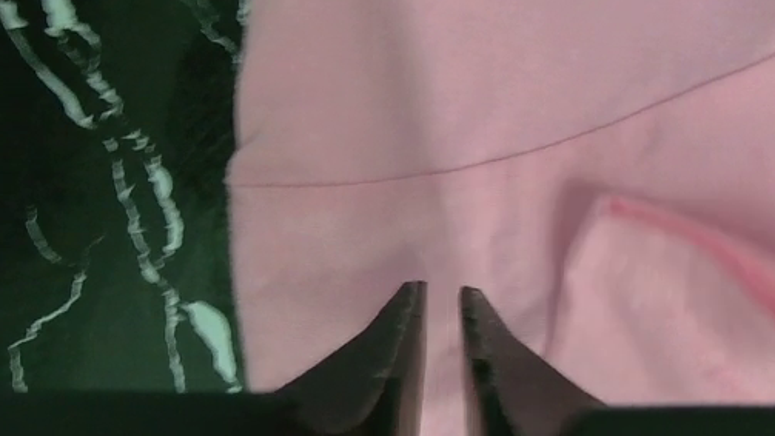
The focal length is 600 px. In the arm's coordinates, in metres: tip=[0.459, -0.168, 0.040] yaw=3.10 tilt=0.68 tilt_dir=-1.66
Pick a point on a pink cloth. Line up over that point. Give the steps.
Pink cloth: pixel (503, 39)
Where the gripper would land: (438, 276)
Error right in the image ≈ 0.016 m
Error up in the image ≈ 0.067 m
Image right, in the arm's axes = (cos(yaw), sin(yaw)) = (cos(3.10), sin(3.10)) = (-0.999, 0.042)
Image up, in the arm's axes = (-sin(yaw), cos(yaw)) = (-0.042, -0.999)
Move = error right × image right + error up × image up = 0.016 × (-0.999, 0.042) + 0.067 × (-0.042, -0.999) = (-0.019, -0.066) m
Target = tip + move = (0.459, -0.168) + (-0.019, -0.066) = (0.440, -0.234) m
Distance to move = √((-0.019)² + (-0.066)²) = 0.069 m
Lined up to begin with (within 0.02 m)? 0.069 ≥ 0.02, so no
